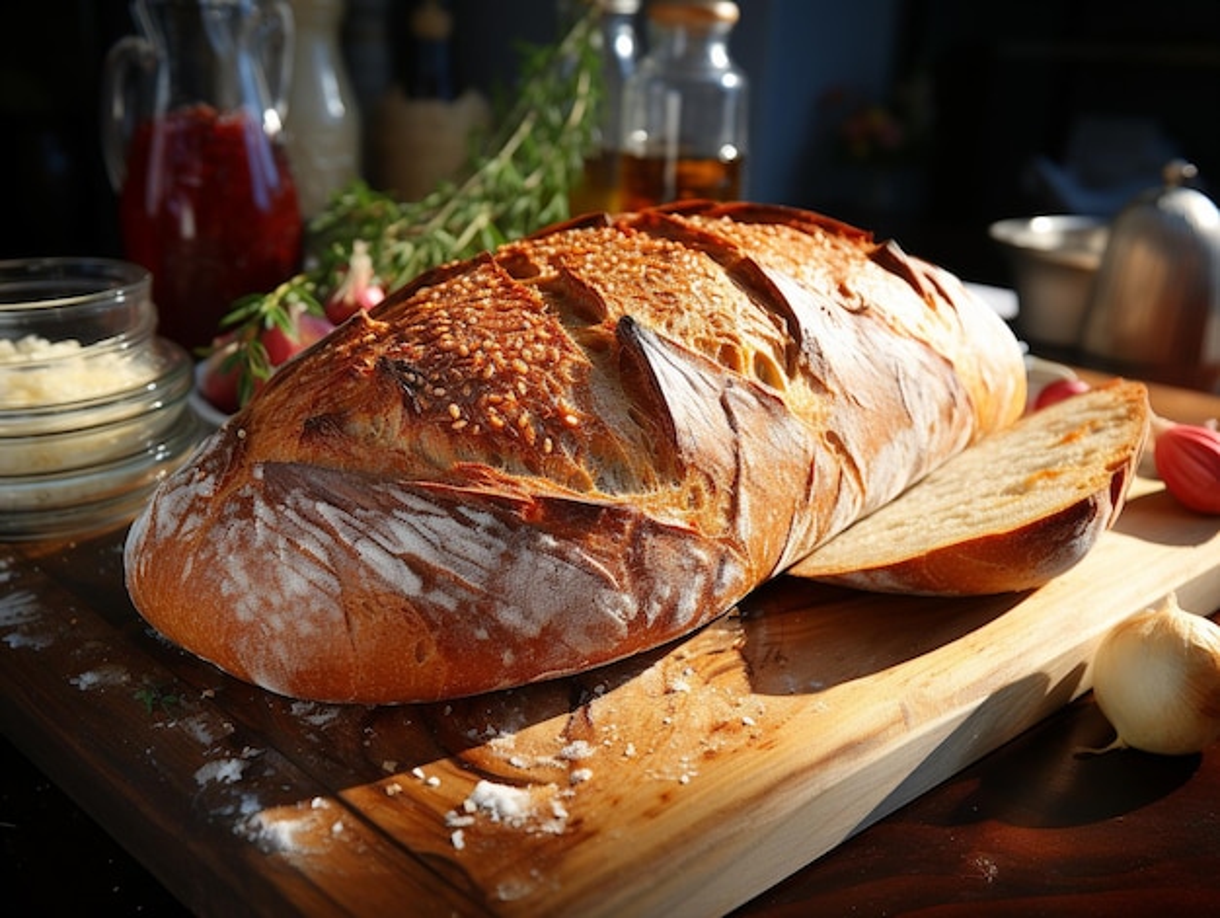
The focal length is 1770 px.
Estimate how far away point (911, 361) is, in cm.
59.2
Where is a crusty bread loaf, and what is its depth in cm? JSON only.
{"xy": [564, 455], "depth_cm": 51.3}
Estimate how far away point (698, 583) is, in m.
0.52
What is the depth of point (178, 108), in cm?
71.6
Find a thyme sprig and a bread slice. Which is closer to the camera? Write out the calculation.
Thyme sprig: pixel (453, 207), depth ≈ 74.8 cm
Bread slice: pixel (1002, 505), depth ≈ 57.2 cm
Comparison: 57.2 < 74.8
Answer: bread slice
